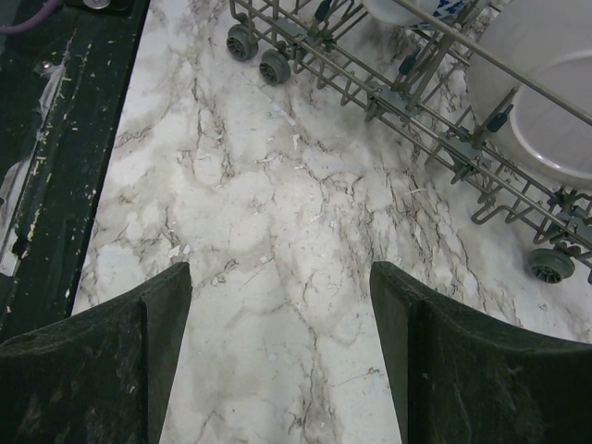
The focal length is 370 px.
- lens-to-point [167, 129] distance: 36.0 cm
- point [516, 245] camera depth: 35.8 cm
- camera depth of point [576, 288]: 35.0 cm
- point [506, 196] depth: 37.7 cm
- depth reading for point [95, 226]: 31.7 cm
